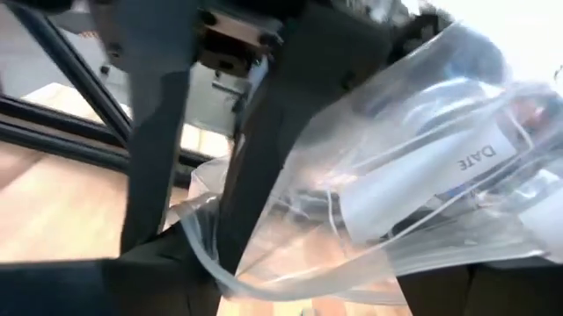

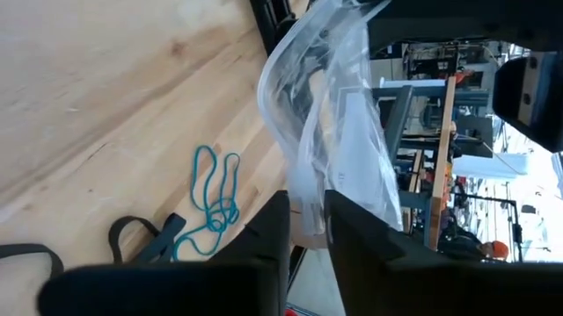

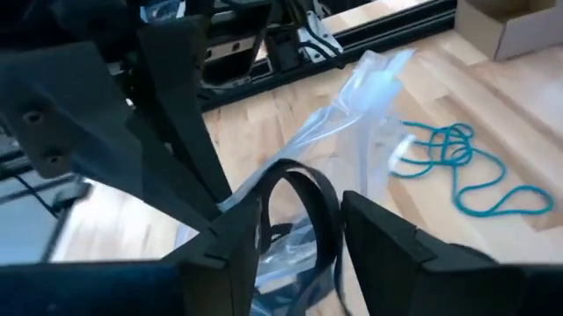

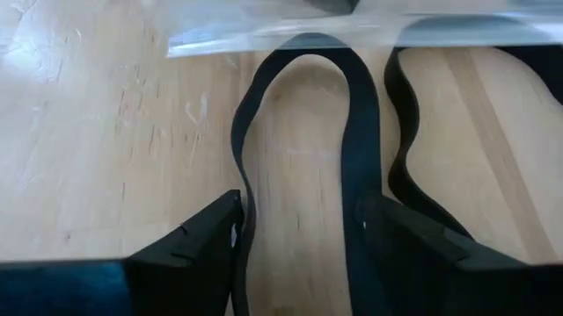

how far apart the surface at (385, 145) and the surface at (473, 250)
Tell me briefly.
Estimated: 57mm.
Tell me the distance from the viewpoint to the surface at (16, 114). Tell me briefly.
Maybe 118mm.
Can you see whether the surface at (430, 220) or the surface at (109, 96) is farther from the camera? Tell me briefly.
Looks like the surface at (109, 96).
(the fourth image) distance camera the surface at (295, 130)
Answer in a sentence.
I'd estimate 118mm.
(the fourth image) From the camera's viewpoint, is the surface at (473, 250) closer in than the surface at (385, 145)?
Yes.
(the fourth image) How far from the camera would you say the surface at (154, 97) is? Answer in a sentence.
That's 122mm.
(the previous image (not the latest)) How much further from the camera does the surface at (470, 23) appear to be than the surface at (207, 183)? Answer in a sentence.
It's 294mm deeper.
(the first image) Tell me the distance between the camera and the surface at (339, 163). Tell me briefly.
About 86mm.
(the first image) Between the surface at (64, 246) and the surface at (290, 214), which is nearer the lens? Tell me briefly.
Closer: the surface at (290, 214)
